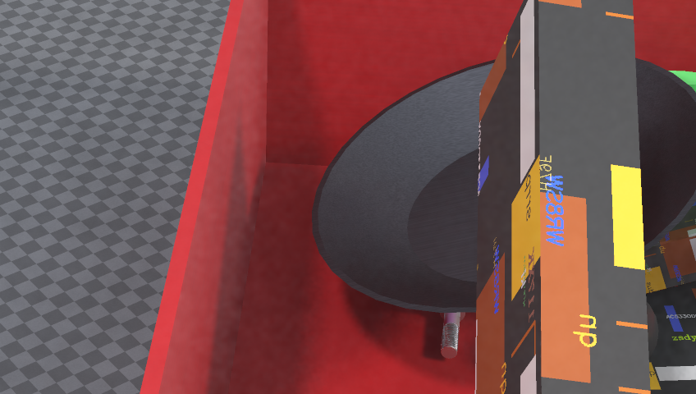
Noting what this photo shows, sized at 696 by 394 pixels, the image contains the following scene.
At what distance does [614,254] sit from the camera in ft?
1.782

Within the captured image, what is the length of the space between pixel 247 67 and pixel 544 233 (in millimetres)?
217

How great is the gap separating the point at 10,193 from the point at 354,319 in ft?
0.687

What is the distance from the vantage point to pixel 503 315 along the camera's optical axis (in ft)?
1.895

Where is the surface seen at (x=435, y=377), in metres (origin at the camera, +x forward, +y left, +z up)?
(0.732, -0.041, -0.084)

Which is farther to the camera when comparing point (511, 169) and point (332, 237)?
point (332, 237)

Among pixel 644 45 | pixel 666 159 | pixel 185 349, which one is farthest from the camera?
pixel 644 45

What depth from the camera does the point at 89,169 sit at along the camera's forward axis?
863 mm

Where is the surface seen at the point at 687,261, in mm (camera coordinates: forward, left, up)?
(750, -162, -31)

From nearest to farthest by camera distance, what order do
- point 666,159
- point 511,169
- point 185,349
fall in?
point 185,349
point 511,169
point 666,159

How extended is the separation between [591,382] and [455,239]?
0.667ft

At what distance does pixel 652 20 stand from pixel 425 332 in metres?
0.202

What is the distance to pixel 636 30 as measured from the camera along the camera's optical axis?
81.2cm

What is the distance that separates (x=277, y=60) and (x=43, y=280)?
169 mm

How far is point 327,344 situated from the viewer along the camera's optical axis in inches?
29.44

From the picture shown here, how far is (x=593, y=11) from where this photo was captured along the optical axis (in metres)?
0.595

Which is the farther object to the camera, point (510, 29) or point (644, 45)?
point (644, 45)

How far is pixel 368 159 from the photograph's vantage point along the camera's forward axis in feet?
2.488

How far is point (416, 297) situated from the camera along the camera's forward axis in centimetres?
66.6

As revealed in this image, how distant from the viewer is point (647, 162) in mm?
710

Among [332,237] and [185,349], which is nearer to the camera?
[185,349]

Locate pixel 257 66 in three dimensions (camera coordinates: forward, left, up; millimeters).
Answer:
(769, 44, 64)

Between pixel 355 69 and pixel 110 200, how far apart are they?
0.487 ft
